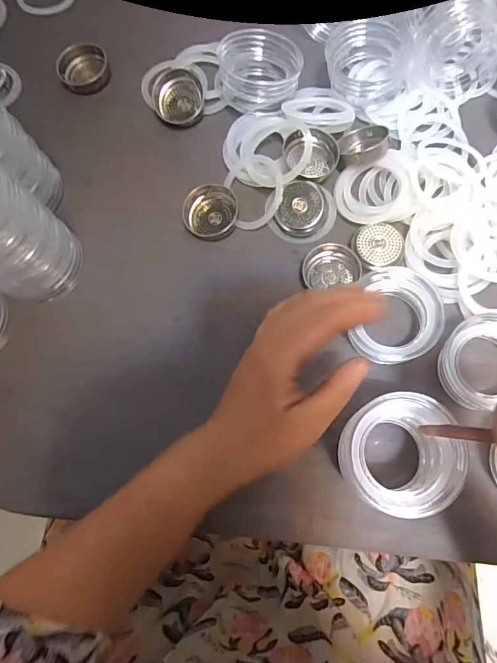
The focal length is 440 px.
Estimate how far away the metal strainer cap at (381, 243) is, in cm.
34.9
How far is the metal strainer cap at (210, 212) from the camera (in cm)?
35.5
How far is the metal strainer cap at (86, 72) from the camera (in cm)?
39.6
